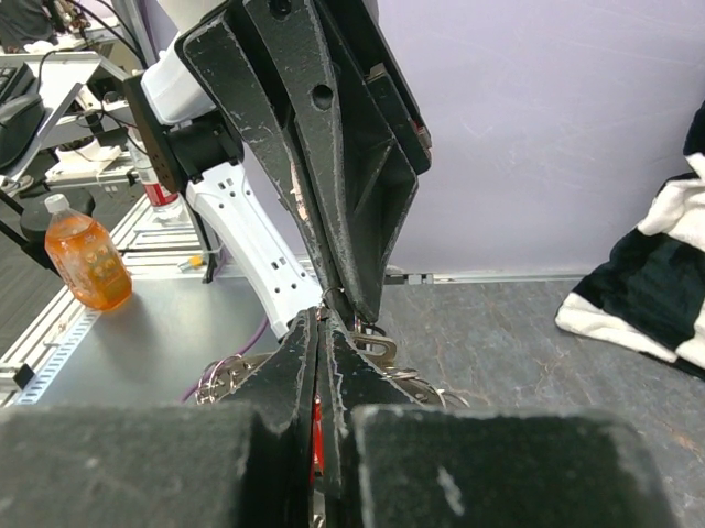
1. How far do you reckon the point at 87,128 is from the orange bottle near 85,259 in cm?
Around 19.9 centimeters, point to point.
2. Verify: the point at 213,436 has smaller depth from the camera than the orange bottle near 85,259. True or false?
true
3. Taking depth into account, what's the distance between the point at 213,436 and the point at 212,125 in cm?
About 52.3 centimeters apart.
4. What is the distance between the camera and the point at 602,371 in cm?
58.8 centimeters.
5. How much further from the lens than the point at 378,399 is the point at 173,156 in cm?
Around 40.7 centimeters, I think.
6. Please report the distance between the lens and the point at 345,182. Measure in cm.
It's 17.3 centimeters away.
